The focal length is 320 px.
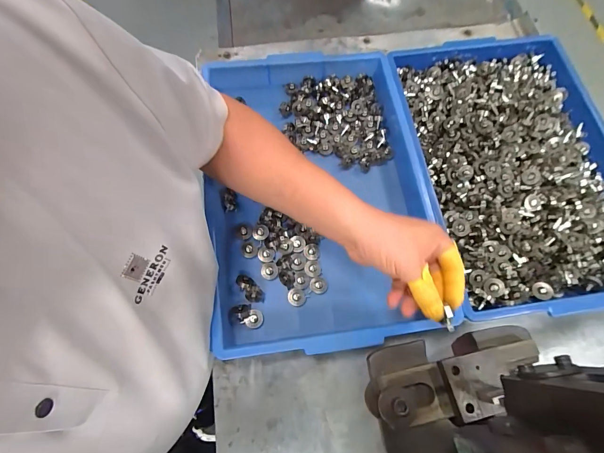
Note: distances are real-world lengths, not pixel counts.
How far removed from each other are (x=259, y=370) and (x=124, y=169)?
284 millimetres

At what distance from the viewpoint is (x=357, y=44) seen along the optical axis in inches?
23.37

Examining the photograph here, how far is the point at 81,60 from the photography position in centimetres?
18.2

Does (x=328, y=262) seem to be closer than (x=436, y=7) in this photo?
Yes

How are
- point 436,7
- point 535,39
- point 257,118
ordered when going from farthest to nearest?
point 436,7
point 535,39
point 257,118

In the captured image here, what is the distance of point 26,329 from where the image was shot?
17.2 centimetres

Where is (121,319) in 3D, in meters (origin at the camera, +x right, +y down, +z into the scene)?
(-0.127, 0.066, 0.225)

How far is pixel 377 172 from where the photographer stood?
488 mm

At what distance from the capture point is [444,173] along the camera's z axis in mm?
461

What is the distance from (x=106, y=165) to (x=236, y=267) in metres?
0.24

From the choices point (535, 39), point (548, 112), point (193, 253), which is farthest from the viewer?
point (535, 39)

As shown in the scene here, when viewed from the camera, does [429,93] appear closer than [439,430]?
No

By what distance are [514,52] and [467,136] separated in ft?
0.73

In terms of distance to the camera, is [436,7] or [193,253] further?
[436,7]

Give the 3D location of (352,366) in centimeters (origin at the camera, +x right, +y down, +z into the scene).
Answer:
(6.2, 17.2, 39.3)

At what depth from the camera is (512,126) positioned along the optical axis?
0.47 metres

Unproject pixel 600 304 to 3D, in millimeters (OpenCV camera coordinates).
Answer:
(358, 94, 384)

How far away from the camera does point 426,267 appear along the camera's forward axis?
0.30 metres

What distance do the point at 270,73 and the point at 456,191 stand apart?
337 mm

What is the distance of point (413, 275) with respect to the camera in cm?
29.6

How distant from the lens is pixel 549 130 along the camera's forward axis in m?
0.47

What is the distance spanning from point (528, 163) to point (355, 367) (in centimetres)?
37.6

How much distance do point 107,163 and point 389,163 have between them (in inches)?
15.33
